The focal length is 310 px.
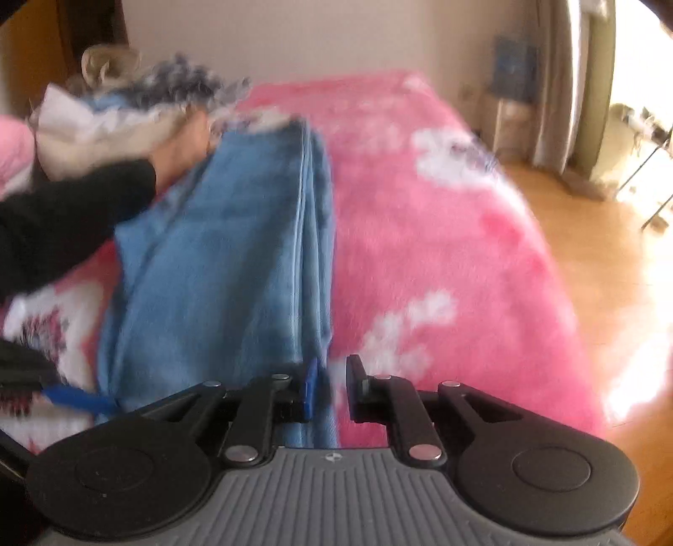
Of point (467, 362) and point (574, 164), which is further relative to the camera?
point (574, 164)

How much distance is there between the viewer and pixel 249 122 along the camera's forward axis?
594 millimetres

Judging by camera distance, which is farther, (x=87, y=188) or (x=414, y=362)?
(x=87, y=188)

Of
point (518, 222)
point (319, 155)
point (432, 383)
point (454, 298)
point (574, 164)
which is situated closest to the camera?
point (432, 383)

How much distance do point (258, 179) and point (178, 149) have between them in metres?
0.26

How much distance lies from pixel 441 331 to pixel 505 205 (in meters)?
0.19

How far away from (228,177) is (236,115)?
47.0cm

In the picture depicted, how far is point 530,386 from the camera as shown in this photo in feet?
0.50

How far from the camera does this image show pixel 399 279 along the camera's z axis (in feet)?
0.73

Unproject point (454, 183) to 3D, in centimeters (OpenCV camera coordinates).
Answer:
(13.4, -11.7, 31.8)

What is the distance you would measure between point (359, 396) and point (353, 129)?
1.568 feet

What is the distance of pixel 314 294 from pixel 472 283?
0.12m

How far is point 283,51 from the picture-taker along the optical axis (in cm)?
148.6

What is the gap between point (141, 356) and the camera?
0.18m

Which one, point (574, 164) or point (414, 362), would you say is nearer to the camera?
point (414, 362)

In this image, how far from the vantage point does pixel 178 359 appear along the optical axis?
0.597 feet

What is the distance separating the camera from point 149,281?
228 millimetres

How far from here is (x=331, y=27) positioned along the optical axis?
1.36 meters

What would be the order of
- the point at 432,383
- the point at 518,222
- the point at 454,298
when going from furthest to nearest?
the point at 518,222
the point at 454,298
the point at 432,383

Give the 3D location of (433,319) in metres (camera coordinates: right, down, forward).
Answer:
(0.064, 0.020, 0.195)

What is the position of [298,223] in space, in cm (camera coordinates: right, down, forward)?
(-2.9, -5.1, 24.3)

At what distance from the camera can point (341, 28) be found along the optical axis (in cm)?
135.3

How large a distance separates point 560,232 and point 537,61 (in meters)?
0.98
